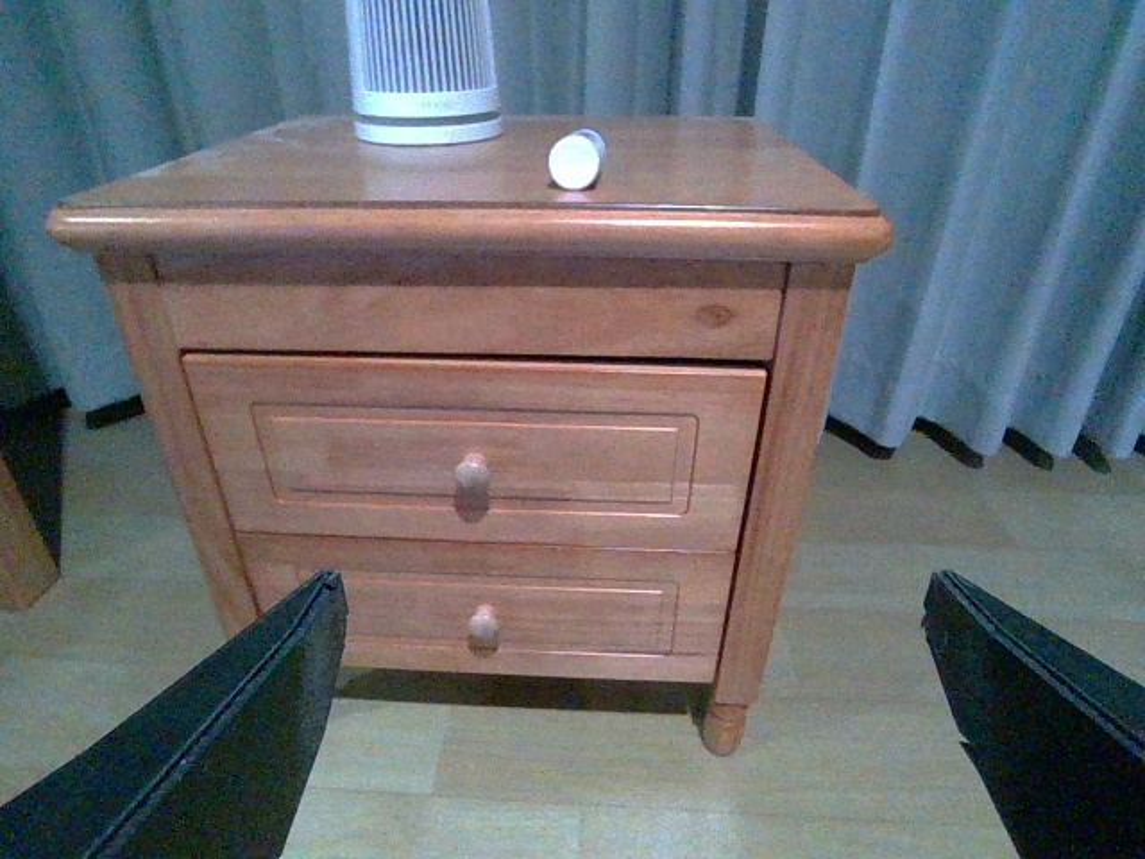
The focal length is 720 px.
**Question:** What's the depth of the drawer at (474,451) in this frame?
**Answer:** 47.8 cm

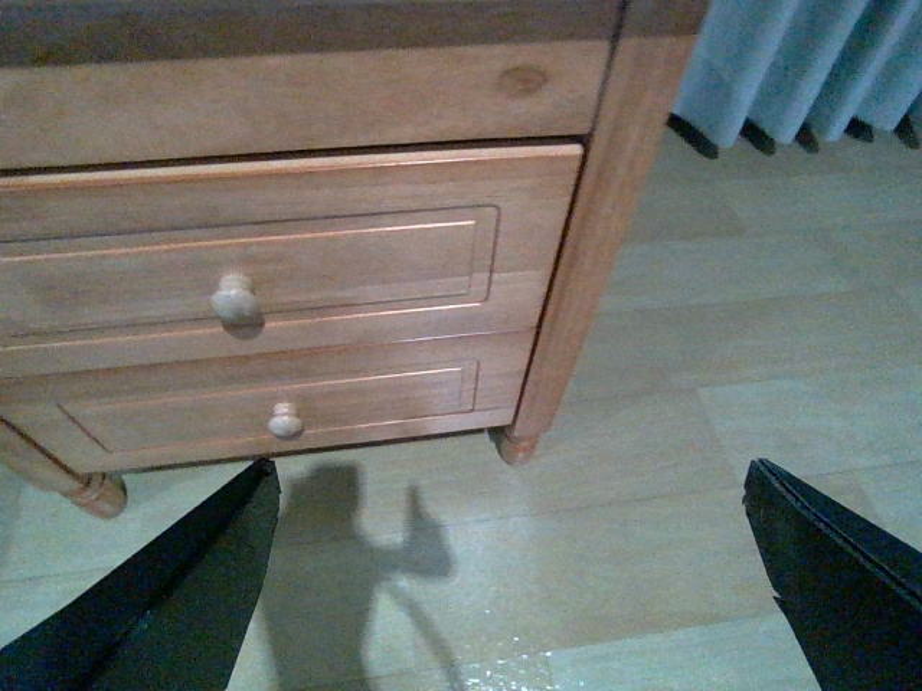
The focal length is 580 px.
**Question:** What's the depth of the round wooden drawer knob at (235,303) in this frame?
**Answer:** 30.7 cm

